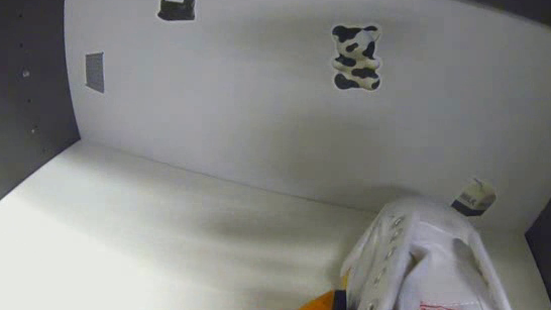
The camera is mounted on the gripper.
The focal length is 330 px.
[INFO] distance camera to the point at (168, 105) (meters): 0.278
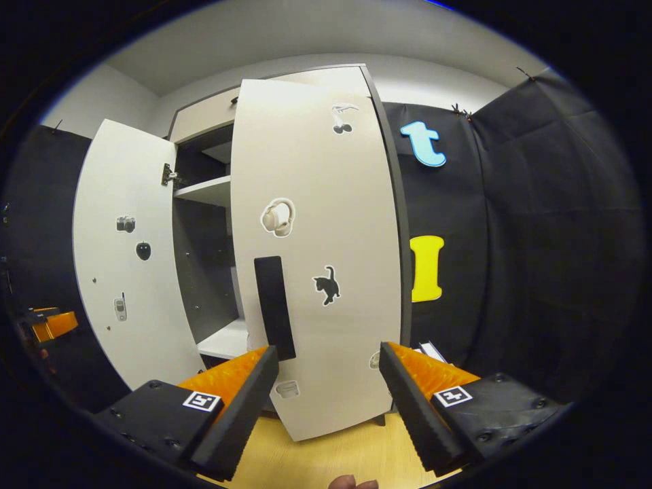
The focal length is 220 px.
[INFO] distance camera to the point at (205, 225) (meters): 0.568
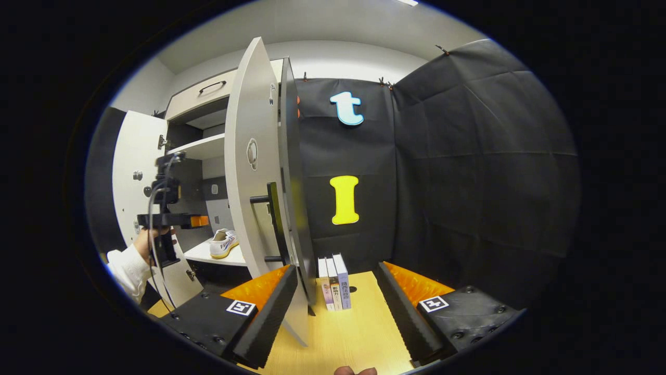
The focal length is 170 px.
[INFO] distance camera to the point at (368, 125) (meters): 0.985
